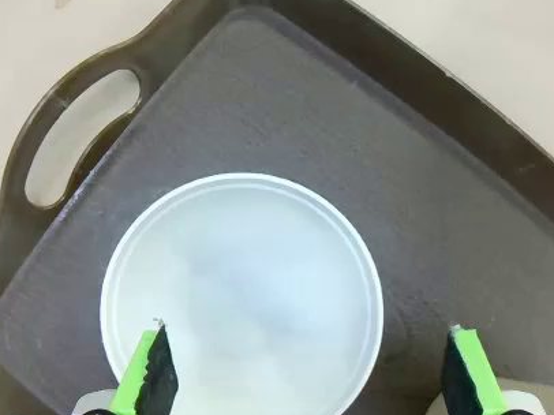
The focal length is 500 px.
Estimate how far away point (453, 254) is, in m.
0.262
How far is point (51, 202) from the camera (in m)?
0.236
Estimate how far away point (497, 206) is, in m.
0.270
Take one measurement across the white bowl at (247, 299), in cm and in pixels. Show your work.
True span ≈ 11.4 cm
Edge pixels: (144, 211), (344, 411)
Apparent span = √((344 - 144)² + (411 - 211)²) = 283 px
